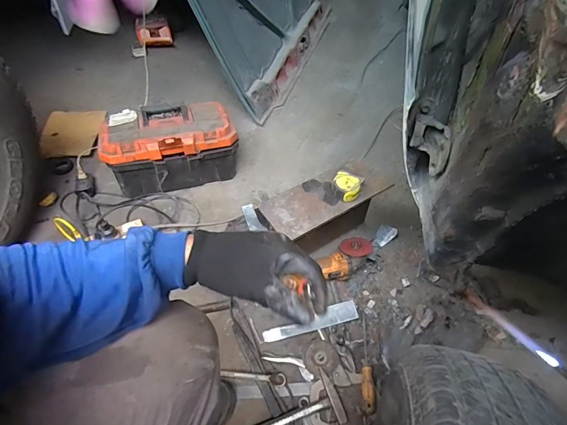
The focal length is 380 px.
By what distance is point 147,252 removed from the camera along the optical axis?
0.393 m

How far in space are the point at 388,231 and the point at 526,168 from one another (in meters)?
0.846

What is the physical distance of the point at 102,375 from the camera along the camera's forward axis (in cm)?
38.3

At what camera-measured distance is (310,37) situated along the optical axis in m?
2.035

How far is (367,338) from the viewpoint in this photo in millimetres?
937

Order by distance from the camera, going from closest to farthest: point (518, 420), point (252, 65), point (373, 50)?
point (518, 420) → point (252, 65) → point (373, 50)

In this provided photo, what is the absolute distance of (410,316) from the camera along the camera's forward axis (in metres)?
0.973

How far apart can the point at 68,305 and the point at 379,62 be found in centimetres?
191.1

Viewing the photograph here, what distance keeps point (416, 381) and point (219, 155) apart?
0.948 metres

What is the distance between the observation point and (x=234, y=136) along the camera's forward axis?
1178 millimetres

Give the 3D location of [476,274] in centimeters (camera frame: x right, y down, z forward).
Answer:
(56.8, 18.0, 108.1)

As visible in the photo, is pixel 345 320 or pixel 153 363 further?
pixel 345 320

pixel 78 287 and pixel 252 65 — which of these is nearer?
pixel 78 287

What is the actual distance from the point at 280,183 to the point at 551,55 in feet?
3.574

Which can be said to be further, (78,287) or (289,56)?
(289,56)

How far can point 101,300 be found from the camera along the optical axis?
1.282 feet

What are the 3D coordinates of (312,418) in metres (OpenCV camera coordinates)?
(0.064, 0.445, 0.808)

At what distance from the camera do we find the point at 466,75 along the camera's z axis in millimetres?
491

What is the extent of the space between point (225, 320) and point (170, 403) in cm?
58.0

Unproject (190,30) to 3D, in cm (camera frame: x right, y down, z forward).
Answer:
(-46.4, -91.0, 189.6)

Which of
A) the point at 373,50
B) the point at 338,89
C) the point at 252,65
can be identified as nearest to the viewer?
the point at 252,65

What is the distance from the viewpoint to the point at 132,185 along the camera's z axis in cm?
118.7

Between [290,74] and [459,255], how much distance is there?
1445 millimetres
